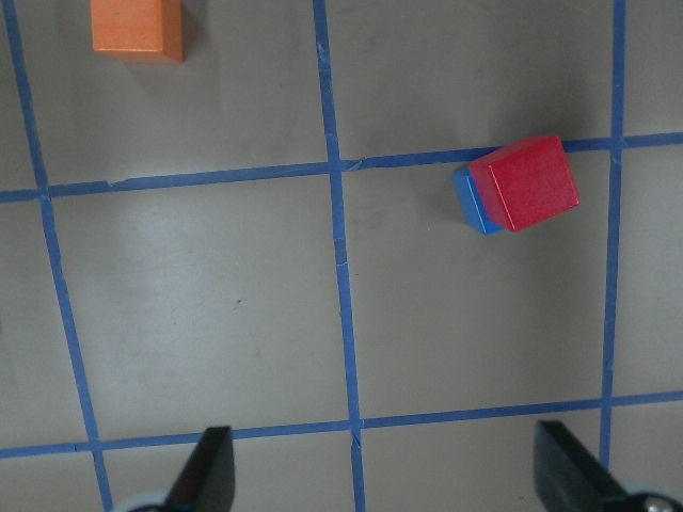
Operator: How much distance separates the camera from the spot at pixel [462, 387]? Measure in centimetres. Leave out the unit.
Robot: 46.0
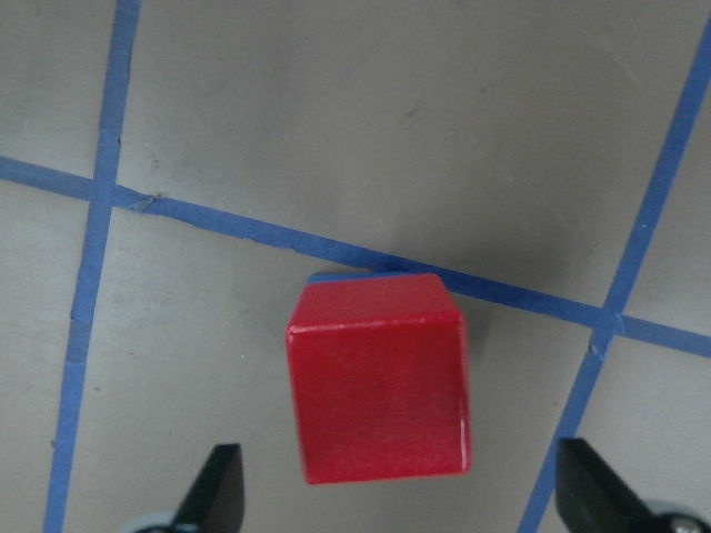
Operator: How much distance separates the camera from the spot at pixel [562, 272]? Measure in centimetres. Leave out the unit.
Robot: 23.4
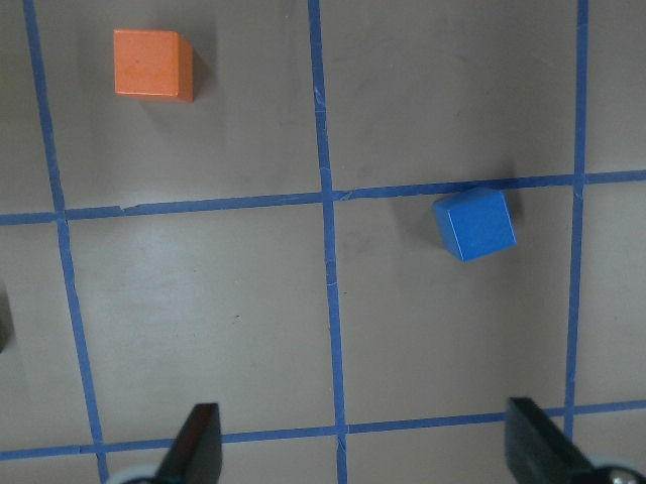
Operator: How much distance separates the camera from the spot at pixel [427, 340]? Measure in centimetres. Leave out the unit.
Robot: 46.5
